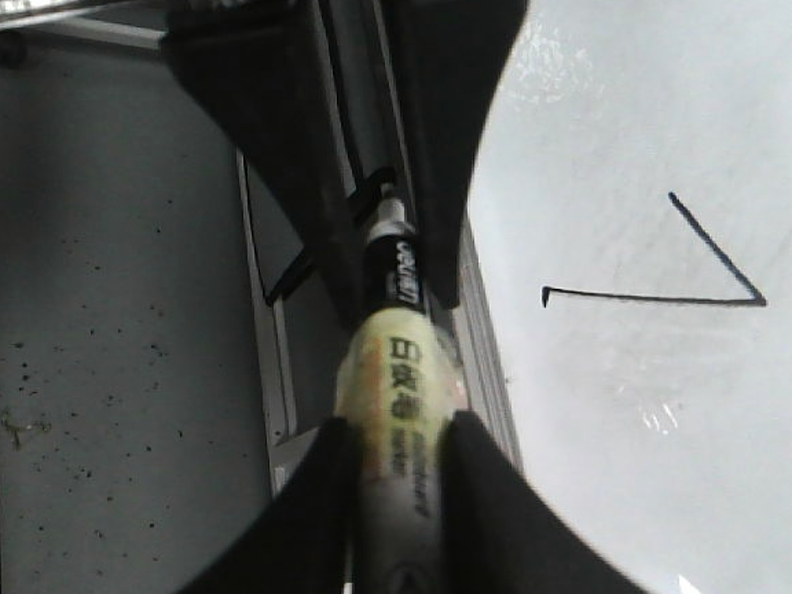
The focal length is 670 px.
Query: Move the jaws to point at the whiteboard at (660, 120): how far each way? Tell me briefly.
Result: Slide 12.2 cm to the right and 3.2 cm up.
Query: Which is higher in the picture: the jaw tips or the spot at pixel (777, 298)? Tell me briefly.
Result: The spot at pixel (777, 298) is higher in the picture.
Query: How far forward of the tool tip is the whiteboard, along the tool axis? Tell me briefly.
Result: 21.4 cm in the pointing direction.
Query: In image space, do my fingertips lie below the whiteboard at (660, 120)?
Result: Yes.
